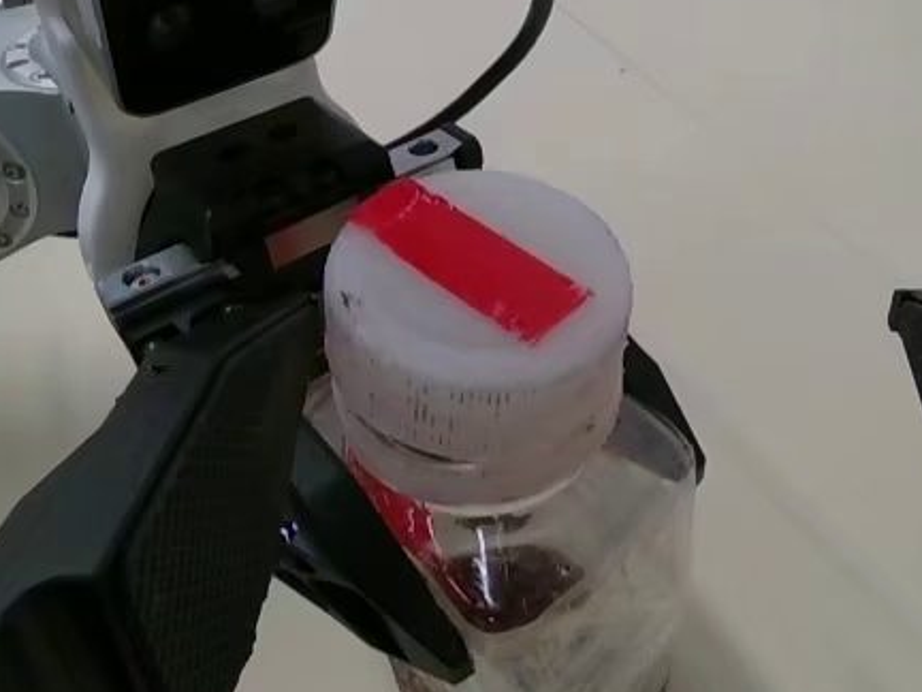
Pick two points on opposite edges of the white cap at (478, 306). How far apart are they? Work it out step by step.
Actual span ~ 4.5 cm
Edge pixels: (478, 171), (478, 502)
Span in pixels = 502 - 171 = 331 px
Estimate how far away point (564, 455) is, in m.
0.105
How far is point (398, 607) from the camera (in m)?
0.120
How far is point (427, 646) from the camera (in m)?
0.122
